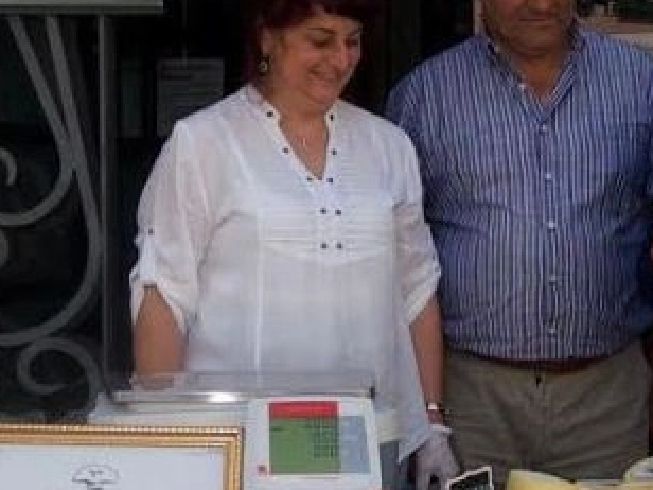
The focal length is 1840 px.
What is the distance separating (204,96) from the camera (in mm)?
6687

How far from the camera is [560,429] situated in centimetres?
303

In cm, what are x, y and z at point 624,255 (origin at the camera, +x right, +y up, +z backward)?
(49, -2, -301)

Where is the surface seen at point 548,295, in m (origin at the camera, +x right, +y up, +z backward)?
(0.36, -0.08, -2.98)

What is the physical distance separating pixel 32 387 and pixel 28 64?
1.85 ft

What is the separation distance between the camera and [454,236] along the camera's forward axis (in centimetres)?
303

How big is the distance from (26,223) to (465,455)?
2.93 feet

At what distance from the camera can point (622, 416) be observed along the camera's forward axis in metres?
3.06

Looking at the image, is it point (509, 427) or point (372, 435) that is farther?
point (509, 427)

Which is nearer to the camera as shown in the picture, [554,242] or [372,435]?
[372,435]

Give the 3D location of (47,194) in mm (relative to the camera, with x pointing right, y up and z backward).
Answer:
(-483, 88, -3354)

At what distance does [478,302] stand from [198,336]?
0.52 m

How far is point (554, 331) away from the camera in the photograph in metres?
2.99

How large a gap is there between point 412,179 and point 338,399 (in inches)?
31.9

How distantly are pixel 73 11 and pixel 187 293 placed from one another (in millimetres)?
769

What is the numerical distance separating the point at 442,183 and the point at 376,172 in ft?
0.91

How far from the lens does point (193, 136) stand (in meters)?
2.71

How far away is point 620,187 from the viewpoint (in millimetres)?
3003

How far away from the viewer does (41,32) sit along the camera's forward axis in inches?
131

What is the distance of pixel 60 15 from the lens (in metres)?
3.31
